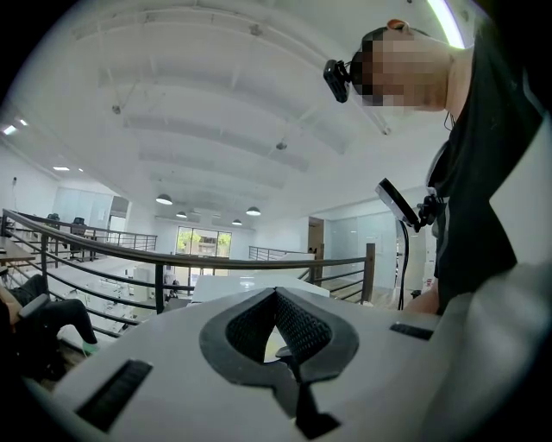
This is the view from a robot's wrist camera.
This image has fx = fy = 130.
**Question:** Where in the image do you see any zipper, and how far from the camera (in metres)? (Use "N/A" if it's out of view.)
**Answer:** N/A

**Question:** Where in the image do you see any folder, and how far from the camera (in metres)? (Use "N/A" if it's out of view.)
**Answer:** N/A

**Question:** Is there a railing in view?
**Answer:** yes

